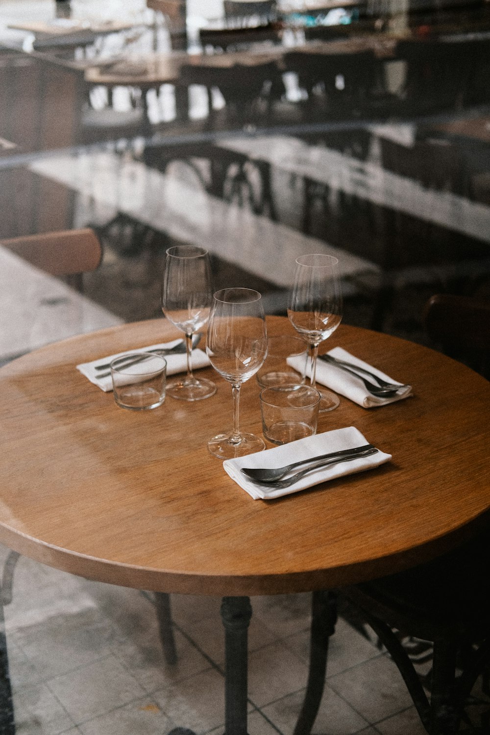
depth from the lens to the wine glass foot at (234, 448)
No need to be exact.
roughly 1.5 m
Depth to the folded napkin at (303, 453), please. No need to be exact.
roughly 1.5 m
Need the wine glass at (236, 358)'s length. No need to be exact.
roughly 0.2 m
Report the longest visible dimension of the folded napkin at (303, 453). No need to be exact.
roughly 0.2 m
